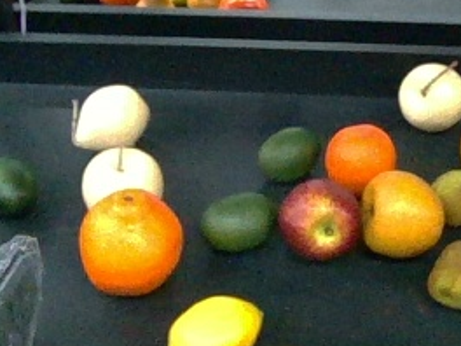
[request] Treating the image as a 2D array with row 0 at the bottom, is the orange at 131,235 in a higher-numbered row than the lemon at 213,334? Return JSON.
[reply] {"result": "yes"}
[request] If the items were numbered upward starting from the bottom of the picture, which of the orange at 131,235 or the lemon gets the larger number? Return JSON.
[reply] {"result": "the orange"}
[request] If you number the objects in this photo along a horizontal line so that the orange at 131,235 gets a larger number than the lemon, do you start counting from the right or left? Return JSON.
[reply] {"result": "right"}
